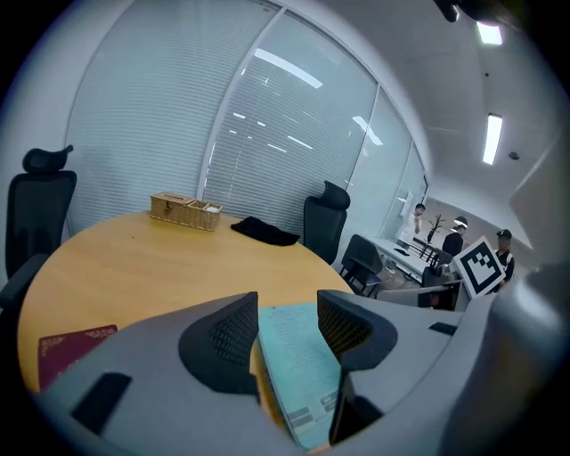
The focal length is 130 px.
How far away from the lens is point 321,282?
0.443m

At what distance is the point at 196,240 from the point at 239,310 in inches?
17.97

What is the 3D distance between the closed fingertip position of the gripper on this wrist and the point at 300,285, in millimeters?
317

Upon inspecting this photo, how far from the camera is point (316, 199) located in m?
0.860

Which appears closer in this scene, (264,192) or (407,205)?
(264,192)

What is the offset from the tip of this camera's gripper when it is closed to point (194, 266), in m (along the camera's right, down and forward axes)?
(-0.252, 0.053, 0.200)

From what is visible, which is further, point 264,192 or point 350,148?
point 350,148

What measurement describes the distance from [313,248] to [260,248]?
0.487 meters

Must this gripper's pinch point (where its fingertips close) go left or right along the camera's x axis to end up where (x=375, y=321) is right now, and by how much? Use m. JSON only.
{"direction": "right", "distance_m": 0.031}

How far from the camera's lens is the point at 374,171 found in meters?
1.161

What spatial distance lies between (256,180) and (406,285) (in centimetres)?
336.2

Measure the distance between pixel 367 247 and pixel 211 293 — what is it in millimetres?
1188

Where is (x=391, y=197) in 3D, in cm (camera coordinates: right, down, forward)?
(140.8, -39.6, 150.9)

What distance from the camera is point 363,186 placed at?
117.6cm

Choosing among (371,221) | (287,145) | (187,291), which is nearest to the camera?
(187,291)

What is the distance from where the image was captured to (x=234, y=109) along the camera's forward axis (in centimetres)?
54.4

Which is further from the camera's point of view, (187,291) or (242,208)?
(242,208)

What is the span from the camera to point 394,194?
4.970 feet

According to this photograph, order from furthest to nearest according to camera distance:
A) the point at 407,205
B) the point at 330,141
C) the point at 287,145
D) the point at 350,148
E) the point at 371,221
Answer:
the point at 407,205 > the point at 371,221 > the point at 350,148 > the point at 330,141 > the point at 287,145

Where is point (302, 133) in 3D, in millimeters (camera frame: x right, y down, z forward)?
(103, -596, 749)

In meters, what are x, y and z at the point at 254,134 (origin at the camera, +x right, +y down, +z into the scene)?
(-0.176, -0.514, 0.646)

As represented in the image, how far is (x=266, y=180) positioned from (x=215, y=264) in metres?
0.594

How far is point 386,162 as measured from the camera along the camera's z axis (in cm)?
119.6

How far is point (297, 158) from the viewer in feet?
2.657

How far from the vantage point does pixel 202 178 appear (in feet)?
2.055

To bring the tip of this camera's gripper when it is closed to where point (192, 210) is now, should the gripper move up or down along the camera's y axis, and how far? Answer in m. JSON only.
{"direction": "up", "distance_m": 0.117}

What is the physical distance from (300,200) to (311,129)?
492 mm
